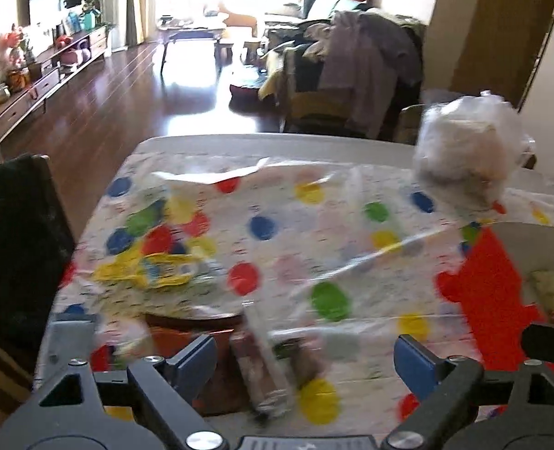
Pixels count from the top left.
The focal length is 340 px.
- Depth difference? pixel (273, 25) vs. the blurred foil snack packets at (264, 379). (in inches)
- Taking the blurred foil snack packets at (264, 379) as the reference, pixel (273, 25) is farther away by 89.2 in.
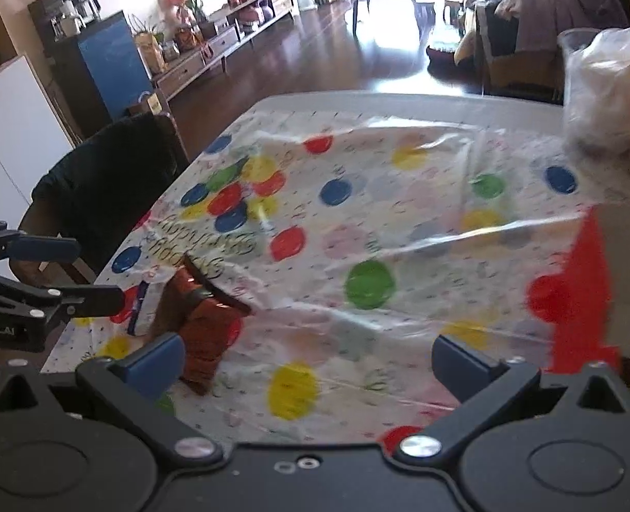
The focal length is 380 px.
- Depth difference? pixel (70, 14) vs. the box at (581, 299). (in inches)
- Taking the box at (581, 299) as the reference, pixel (70, 14) is farther away by 53.3 in.
